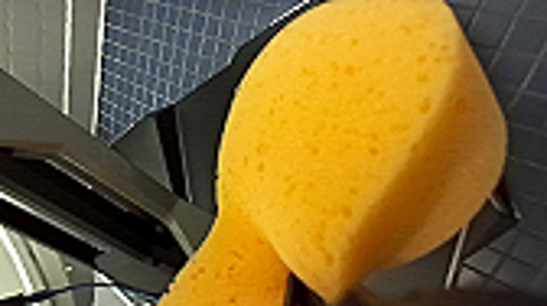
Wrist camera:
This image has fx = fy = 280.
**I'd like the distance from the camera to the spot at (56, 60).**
About 95.3 centimeters from the camera.

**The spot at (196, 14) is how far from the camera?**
Its depth is about 75.4 centimeters.

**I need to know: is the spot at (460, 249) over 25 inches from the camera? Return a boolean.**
False

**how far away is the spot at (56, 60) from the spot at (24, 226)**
It comes to 91.4 centimeters.

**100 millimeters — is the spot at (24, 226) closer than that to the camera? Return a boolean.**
False

